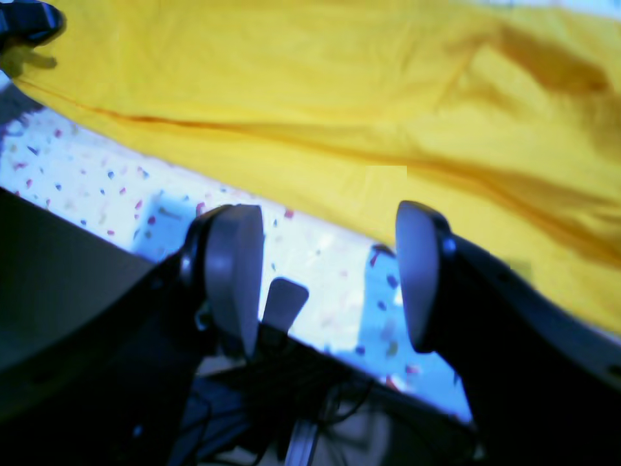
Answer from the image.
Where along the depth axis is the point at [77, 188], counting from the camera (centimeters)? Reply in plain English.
From where the picture was taken, the point at [77, 188] is about 36 centimetres away.

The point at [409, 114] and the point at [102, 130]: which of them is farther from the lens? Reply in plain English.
Of the point at [409, 114] and the point at [102, 130], the more distant from the viewpoint is the point at [102, 130].

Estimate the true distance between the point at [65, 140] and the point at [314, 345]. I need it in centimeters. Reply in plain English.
In the real scene, the point at [65, 140] and the point at [314, 345] are separated by 34 centimetres, point to point.

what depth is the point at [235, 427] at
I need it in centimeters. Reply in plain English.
The point at [235, 427] is at a depth of 41 centimetres.

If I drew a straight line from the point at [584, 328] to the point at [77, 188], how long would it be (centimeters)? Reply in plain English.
From the point at [584, 328] to the point at [77, 188] it is 42 centimetres.

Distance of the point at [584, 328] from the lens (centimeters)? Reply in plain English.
The range from the camera to the point at [584, 328] is 6 centimetres.

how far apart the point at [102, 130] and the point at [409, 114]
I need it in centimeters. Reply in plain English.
distance from the point at [102, 130] to the point at [409, 114] is roughly 31 centimetres

